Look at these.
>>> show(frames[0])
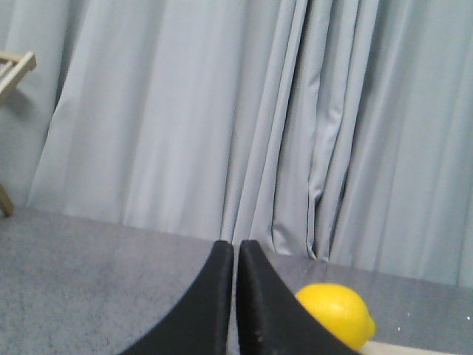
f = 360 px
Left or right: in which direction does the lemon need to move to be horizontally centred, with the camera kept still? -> left
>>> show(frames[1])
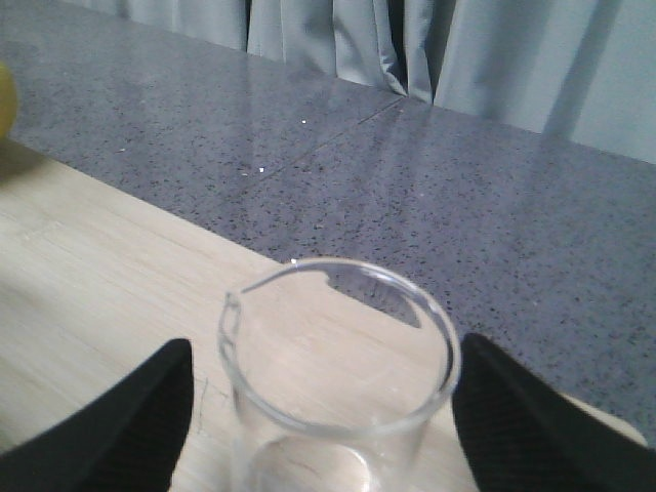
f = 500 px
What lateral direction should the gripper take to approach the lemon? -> left
